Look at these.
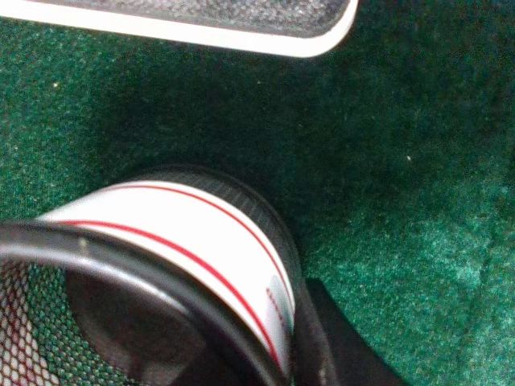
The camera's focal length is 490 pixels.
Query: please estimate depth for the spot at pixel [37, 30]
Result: Depth: 16.6 centimeters.
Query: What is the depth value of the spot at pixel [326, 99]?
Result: The depth is 16.4 centimeters.
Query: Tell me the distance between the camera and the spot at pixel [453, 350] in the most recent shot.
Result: The camera is 17.6 centimeters from the spot at pixel [453, 350] in the most recent shot.
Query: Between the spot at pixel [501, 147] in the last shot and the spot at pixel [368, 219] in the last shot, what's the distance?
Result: roughly 4.9 centimeters
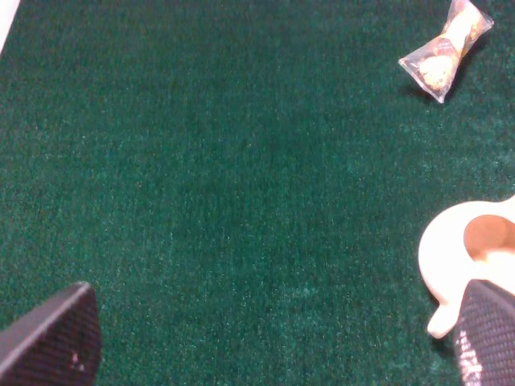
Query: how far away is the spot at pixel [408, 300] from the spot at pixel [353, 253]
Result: About 5.4 centimeters.
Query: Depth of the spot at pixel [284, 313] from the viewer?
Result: Maybe 37.0 centimeters.
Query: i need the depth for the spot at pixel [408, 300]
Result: Depth: 37.8 centimeters.
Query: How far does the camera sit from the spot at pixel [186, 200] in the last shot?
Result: Estimated at 42.0 centimeters.
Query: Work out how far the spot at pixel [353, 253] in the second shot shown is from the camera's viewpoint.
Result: Looks like 39.7 centimeters.
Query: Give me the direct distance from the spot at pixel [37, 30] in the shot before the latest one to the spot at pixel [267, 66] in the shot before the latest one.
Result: Straight line: 7.8 centimeters.
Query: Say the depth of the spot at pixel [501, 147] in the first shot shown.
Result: Roughly 16.3 centimeters.
